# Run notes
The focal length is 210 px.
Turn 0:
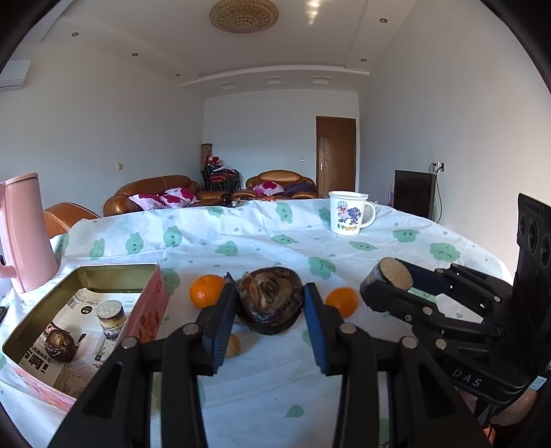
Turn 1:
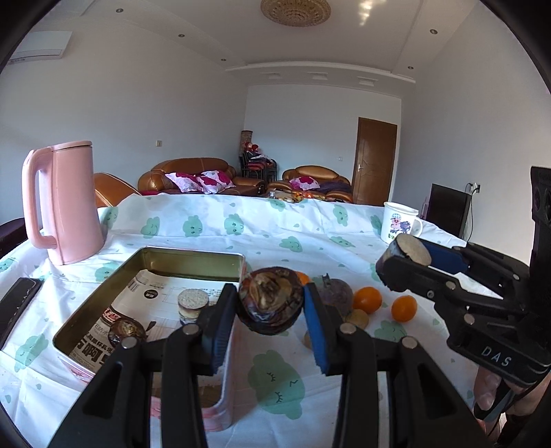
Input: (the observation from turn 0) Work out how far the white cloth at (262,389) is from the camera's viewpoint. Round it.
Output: Looks like 13 centimetres.
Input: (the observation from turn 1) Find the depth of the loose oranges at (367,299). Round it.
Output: It's about 23 centimetres away.
